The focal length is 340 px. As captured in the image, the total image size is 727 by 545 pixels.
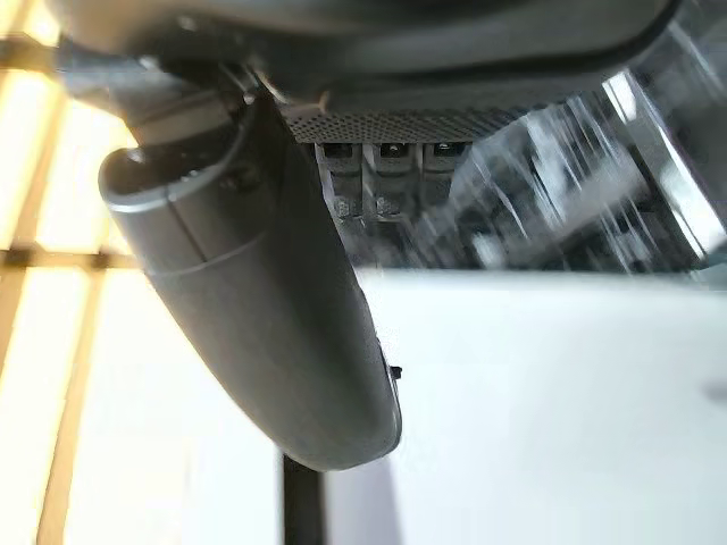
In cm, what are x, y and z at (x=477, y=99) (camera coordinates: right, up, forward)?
(1.8, 2.9, 5.4)

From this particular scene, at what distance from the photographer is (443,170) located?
13.1 cm

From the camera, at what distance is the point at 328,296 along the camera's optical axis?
2.47 inches

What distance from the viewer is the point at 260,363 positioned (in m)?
0.063

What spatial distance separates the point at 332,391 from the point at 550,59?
0.215ft

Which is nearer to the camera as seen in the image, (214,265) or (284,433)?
(214,265)

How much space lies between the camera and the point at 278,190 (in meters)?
0.051

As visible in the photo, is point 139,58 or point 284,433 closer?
point 139,58

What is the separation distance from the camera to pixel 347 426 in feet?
0.259

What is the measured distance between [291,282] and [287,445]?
0.046m

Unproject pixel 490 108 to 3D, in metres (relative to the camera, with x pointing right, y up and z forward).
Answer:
(0.022, 0.030, 0.059)

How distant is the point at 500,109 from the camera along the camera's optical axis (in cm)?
6.0

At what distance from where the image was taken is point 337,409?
0.075m

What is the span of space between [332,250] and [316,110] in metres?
0.027

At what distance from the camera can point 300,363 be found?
0.211 ft

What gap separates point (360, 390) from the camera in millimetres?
76

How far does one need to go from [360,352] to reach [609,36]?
6.3 cm

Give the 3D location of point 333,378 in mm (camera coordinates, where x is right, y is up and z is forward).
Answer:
(-6, -19, 70)

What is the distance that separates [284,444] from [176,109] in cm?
7.0

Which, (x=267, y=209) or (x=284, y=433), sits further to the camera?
(x=284, y=433)

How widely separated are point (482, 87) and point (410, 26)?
15mm
